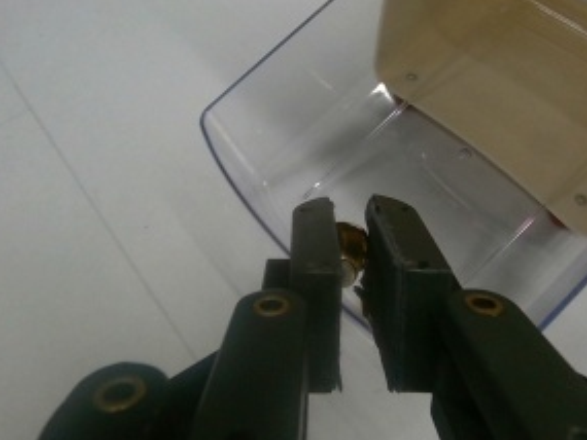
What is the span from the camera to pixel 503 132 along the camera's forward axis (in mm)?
194

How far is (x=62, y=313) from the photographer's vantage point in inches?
7.34

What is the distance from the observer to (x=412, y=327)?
77mm

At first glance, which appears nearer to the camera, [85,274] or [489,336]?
[489,336]

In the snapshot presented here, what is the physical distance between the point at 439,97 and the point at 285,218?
9.3cm

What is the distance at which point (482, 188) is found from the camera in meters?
0.20

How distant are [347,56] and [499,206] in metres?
0.10

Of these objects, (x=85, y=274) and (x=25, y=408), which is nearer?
(x=25, y=408)

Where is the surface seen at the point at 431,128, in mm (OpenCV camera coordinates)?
(69, -46, 219)

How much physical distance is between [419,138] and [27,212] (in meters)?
0.19

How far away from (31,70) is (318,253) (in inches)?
9.76

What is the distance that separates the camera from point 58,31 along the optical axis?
10.66 inches

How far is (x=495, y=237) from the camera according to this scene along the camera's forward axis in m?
0.19

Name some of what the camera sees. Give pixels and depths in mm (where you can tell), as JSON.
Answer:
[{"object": "clear plastic drawer", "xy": [307, 134]}, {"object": "small brass-coloured knob", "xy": [349, 245]}, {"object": "cream-coloured box", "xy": [555, 95], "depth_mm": 201}]

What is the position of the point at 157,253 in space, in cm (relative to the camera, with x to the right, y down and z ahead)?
(-5.9, 1.5, 19.7)

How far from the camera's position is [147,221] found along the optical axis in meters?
0.20

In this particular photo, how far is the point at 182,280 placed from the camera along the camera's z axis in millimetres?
191

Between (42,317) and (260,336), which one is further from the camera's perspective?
(42,317)
